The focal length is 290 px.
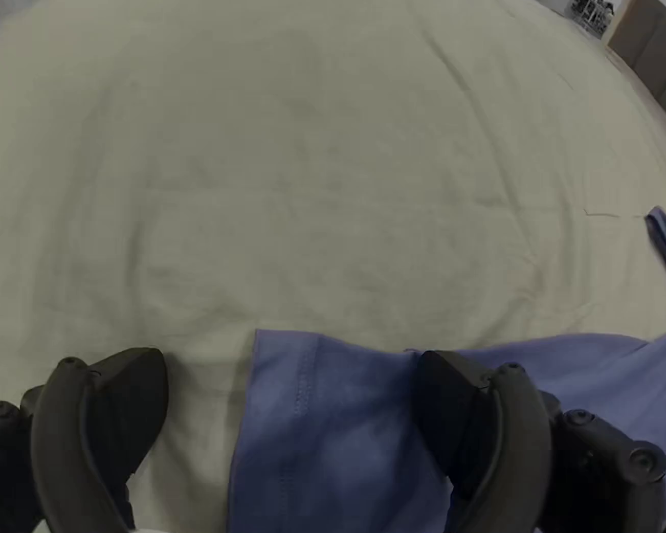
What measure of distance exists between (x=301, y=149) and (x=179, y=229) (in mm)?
71

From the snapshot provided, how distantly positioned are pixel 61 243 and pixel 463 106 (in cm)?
24.7

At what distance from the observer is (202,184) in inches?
4.89

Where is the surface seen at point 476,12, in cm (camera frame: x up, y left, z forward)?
(24.7, -16.1, 19.6)

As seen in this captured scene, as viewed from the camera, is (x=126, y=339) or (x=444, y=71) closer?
(x=126, y=339)

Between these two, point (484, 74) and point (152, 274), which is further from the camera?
point (484, 74)

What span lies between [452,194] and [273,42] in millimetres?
142

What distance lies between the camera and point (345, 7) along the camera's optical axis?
0.517 feet

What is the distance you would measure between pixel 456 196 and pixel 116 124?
19.4 centimetres

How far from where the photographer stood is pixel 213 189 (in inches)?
4.94

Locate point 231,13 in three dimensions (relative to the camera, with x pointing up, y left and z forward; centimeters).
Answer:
(17.5, 6.6, 14.0)

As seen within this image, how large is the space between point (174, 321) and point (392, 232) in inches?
4.49

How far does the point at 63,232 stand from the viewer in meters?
0.103

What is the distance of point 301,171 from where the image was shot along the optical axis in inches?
5.27

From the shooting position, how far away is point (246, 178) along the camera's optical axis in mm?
129

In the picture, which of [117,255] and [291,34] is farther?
[291,34]

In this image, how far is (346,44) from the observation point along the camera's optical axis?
0.148 meters

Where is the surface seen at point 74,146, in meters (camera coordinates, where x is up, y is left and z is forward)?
(0.060, 0.139, 0.104)

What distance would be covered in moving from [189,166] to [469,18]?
0.909 ft

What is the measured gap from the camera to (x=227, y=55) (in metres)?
0.133

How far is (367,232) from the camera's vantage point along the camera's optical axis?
0.139 meters
